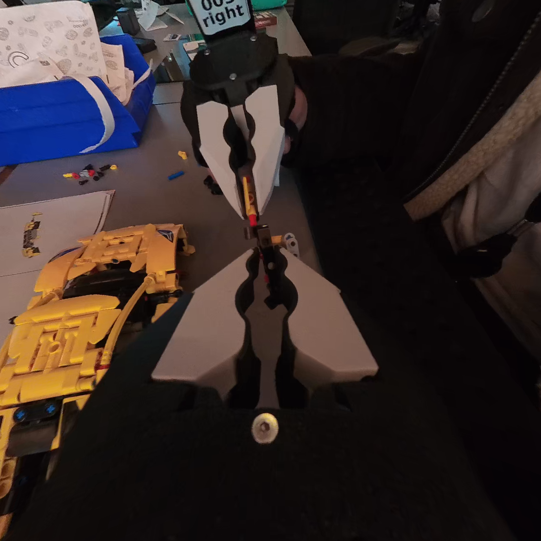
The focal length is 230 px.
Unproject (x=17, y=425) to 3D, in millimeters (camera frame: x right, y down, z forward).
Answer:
(-136, 83, 122)

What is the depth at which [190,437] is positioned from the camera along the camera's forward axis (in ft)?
0.158

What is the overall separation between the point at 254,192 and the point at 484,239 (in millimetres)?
244

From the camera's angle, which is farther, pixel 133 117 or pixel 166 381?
pixel 133 117

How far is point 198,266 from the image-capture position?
0.814 ft

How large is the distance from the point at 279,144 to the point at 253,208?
0.049 m

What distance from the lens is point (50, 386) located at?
5.03 inches

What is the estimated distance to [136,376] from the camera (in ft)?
0.209

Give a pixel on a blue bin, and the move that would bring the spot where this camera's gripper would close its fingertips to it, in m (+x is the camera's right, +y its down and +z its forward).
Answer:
(58,117), offset (-0.314, -0.212, 0.183)

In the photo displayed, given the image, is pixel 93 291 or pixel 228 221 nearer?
pixel 93 291

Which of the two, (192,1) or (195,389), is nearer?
(195,389)

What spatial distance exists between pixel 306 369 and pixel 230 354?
2.4 centimetres

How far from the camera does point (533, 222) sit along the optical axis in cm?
18.7

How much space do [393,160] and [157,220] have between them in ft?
1.047

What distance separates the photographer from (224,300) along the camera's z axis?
0.299 ft

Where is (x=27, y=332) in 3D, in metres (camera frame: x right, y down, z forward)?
(-0.156, 0.040, 0.145)

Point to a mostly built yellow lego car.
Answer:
(88, 307)

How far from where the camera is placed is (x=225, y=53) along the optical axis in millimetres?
184

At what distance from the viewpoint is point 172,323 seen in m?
0.080

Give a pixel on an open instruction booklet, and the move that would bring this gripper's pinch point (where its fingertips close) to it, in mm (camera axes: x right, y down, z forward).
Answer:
[58, 223], offset (-280, -48, 147)
